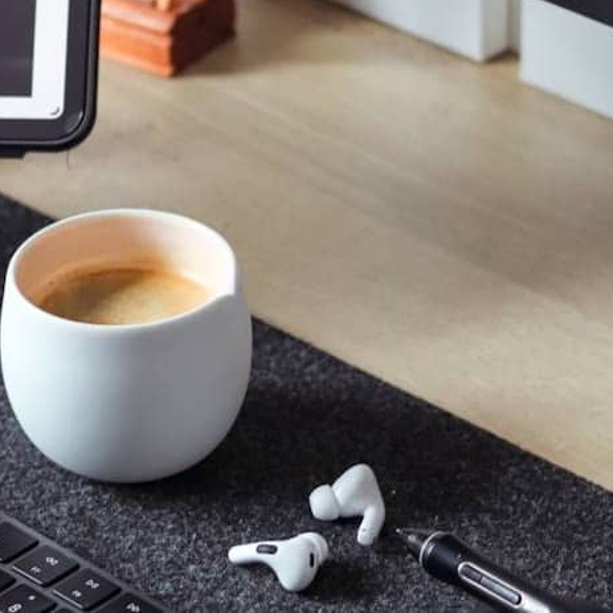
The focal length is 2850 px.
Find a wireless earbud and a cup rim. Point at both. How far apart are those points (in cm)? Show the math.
Wireless earbud: pixel (286, 559), depth ≈ 88.5 cm
Cup rim: pixel (131, 215), depth ≈ 96.5 cm
Gap in the image plane ≈ 11.5 cm
Depth gap = 96.5 − 88.5 = 8.0 cm
Straight-line distance = √(gap in the image plane² + depth gap²) = √(11.5² + 8.0²) = 14.0 cm
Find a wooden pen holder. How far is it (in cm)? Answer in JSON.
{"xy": [164, 28], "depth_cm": 116.5}
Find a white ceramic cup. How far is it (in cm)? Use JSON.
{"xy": [125, 366], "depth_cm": 90.2}
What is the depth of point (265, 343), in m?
0.997
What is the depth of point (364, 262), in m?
1.044
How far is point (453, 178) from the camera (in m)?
1.092
